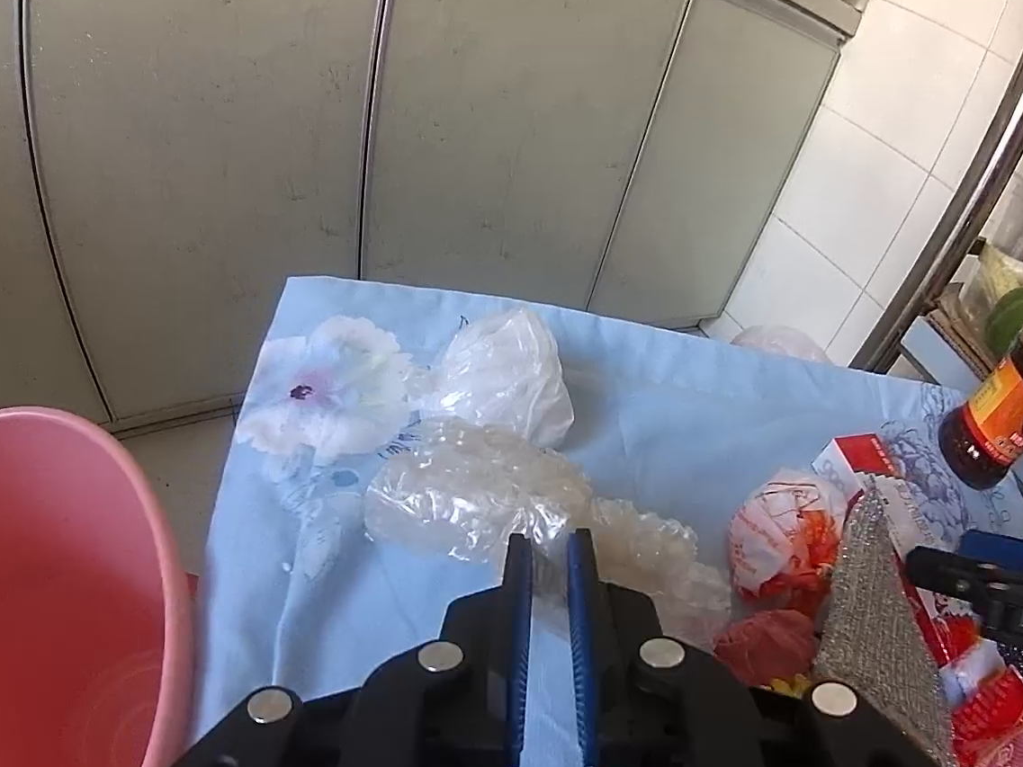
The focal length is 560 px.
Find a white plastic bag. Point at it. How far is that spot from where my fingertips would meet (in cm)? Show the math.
Where the fingertips would meet: pixel (550, 555), depth ≈ 13.1 cm
White plastic bag: pixel (502, 381), depth ≈ 20.5 cm
Ahead = object depth - fingertip depth = 20.5 - 13.1 = 7.4 cm
Right of the fingertips ≈ -1.8 cm
Down from the fingertips ≈ -4.6 cm
Straight-line distance = √(ahead² + right² + down²) = √(7.4² + (-1.8)² + (-4.6)²) = 8.9 cm
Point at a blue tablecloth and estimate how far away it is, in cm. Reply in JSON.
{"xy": [700, 422], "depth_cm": 28.4}
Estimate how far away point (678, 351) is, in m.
0.308
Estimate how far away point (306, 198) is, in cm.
57.4
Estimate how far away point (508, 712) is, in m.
0.069
